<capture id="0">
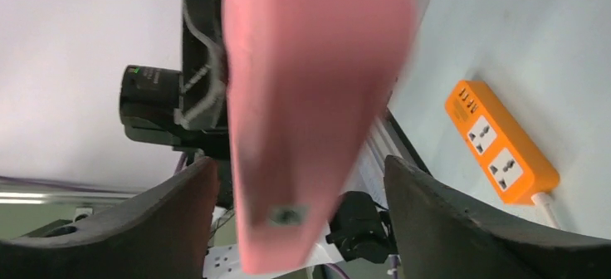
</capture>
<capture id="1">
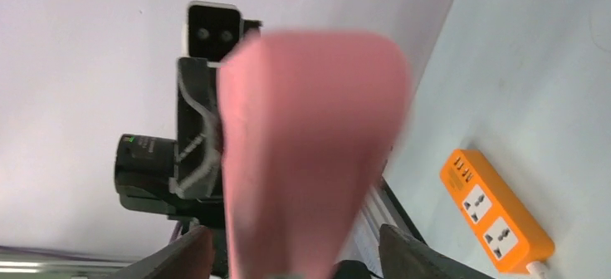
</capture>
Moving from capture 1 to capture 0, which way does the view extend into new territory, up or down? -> down
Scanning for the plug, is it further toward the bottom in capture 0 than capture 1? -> no
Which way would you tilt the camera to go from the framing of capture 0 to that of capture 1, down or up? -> up
